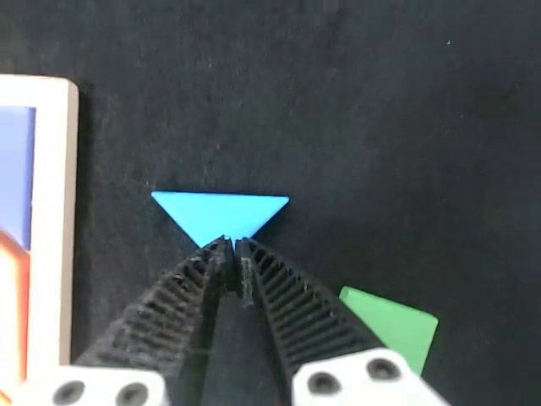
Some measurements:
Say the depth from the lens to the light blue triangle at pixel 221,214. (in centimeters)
13.7 centimeters
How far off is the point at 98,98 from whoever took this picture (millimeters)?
140 millimeters
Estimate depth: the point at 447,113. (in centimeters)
15.2 centimeters
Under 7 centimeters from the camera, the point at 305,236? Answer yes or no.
no
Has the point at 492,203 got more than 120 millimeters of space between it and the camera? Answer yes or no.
yes
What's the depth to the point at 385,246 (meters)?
0.149 meters
